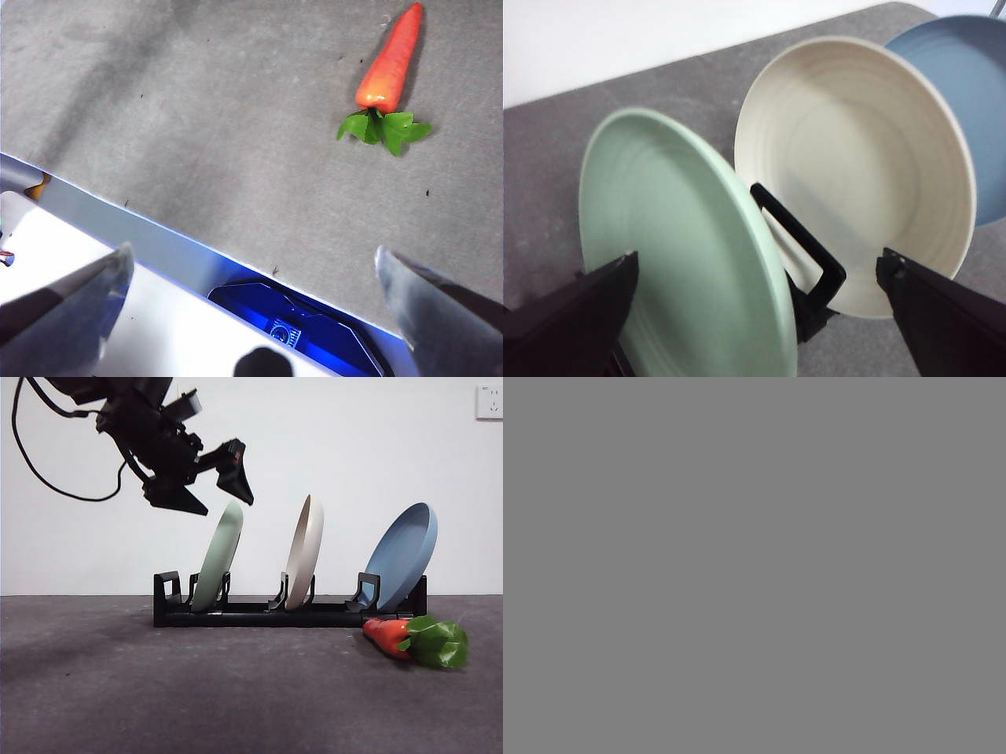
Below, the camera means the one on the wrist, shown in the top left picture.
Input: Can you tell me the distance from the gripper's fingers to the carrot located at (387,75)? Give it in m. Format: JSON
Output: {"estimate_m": 0.278}
